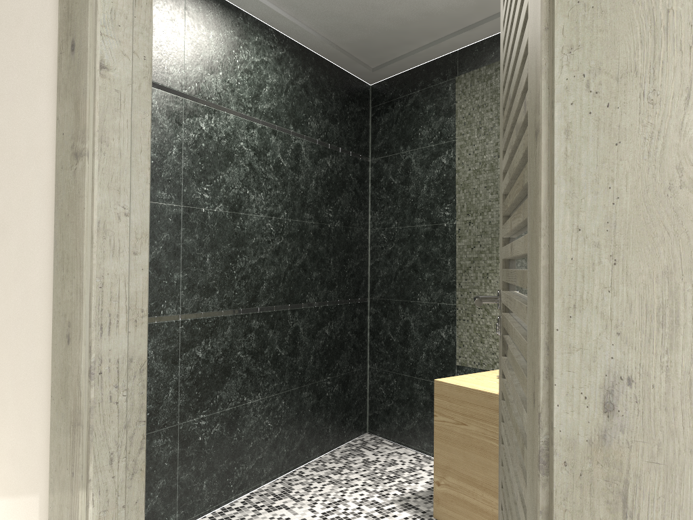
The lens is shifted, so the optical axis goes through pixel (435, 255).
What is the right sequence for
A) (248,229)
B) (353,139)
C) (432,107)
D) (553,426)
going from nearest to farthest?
(553,426) → (248,229) → (432,107) → (353,139)

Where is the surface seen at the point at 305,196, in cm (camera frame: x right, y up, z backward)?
(-87, 40, -397)

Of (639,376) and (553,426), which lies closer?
(639,376)

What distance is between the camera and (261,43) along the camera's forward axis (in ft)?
11.7

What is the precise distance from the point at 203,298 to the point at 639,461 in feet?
9.31

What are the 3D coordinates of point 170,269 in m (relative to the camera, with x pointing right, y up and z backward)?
(-1.31, -0.07, -2.93)

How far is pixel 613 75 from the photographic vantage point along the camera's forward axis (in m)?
0.72

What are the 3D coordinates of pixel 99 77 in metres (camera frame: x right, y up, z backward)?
(-0.79, 0.42, -1.39)

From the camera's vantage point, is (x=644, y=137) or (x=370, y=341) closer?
(x=644, y=137)

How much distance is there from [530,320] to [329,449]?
358 cm

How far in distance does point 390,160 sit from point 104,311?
3321 mm

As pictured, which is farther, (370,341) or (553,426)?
(370,341)

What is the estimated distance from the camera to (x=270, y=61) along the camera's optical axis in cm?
363

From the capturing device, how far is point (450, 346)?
401 centimetres

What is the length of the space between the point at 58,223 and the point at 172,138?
5.29 ft

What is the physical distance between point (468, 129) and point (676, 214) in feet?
10.9

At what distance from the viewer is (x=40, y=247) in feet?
5.03

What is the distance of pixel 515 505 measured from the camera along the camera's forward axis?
4.32ft

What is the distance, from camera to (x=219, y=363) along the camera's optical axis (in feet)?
10.6

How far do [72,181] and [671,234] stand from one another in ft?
4.49

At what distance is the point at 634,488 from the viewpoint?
695mm

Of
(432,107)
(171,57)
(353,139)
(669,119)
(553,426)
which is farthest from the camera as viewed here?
(353,139)

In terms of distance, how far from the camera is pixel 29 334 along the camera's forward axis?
1555mm
